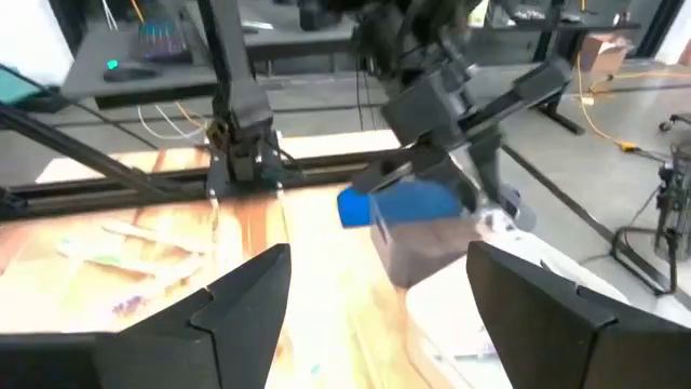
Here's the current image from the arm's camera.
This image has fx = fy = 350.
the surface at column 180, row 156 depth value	67.9 cm
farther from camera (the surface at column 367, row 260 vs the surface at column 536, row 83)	the surface at column 367, row 260
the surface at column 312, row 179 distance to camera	61.7 cm
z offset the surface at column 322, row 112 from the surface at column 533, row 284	299.1 cm
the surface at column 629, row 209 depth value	198.1 cm
